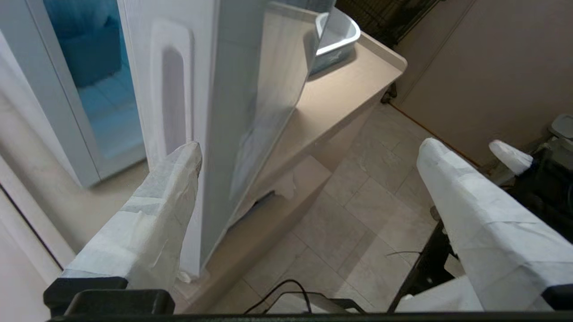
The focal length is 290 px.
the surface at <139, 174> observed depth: 42.4 cm
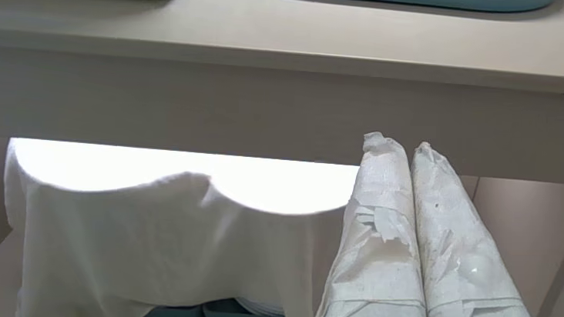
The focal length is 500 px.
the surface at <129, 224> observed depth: 67.3 cm
